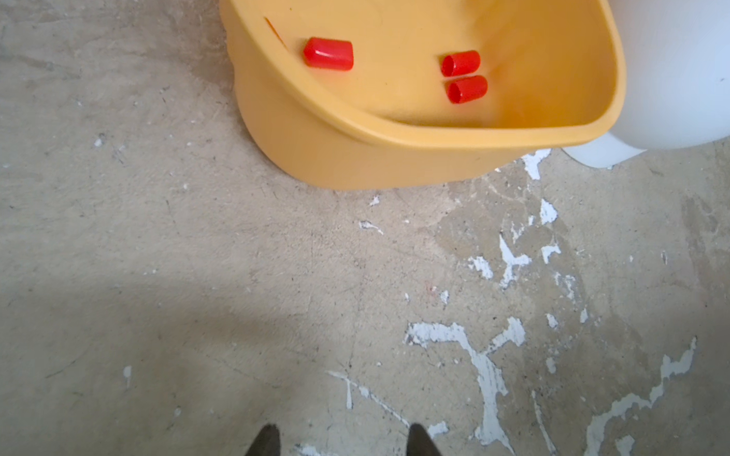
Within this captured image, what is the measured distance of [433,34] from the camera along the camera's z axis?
0.205 meters

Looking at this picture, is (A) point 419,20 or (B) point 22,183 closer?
(B) point 22,183

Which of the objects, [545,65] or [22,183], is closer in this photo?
[22,183]

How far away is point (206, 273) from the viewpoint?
126 millimetres

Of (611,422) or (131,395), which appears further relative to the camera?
(611,422)

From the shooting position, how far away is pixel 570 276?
208 millimetres

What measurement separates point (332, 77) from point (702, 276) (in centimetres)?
30.0

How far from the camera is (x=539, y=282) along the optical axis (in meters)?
0.196

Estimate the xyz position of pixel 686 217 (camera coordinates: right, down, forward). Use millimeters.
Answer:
(244, -6, 280)

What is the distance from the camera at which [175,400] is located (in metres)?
0.111

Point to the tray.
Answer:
[418, 157]

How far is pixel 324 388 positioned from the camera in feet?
0.434

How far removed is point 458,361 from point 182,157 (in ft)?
0.473

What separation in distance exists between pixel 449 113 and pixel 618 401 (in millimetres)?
179

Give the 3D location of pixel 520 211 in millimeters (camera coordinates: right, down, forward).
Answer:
(88, -8, 205)

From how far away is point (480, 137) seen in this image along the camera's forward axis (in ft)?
0.348

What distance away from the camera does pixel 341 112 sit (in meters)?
0.088

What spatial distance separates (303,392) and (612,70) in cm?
17.5
